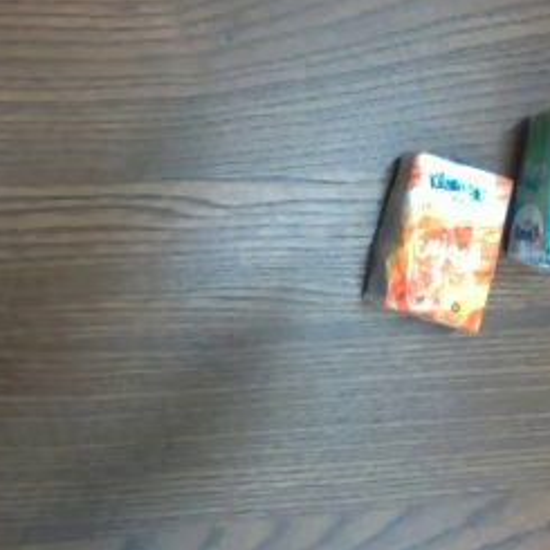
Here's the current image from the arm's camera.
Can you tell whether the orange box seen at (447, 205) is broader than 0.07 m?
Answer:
no
